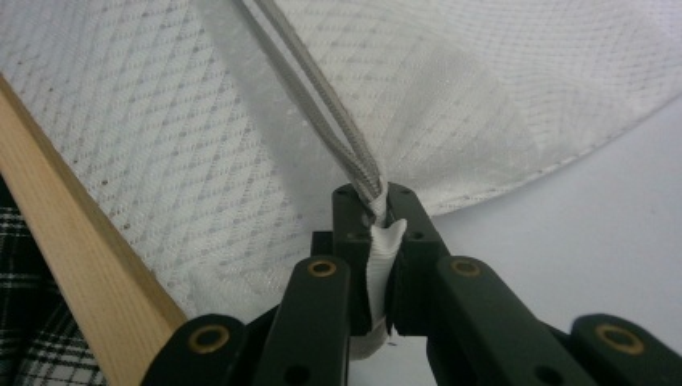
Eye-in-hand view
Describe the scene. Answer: A black gripper is holding a narrow pale strip, with grey cord-like strands running up from it across white mesh fabric. The fabric lies on a plain pale surface. A light wooden edge and some plaid fabric are visible on the left.
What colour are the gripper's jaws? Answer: The gripper's jaws are black.
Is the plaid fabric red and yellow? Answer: No, the plaid fabric is black and white.
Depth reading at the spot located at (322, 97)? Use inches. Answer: 4.6 inches
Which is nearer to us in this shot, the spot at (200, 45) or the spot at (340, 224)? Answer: the spot at (340, 224)
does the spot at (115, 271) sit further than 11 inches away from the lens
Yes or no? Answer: no
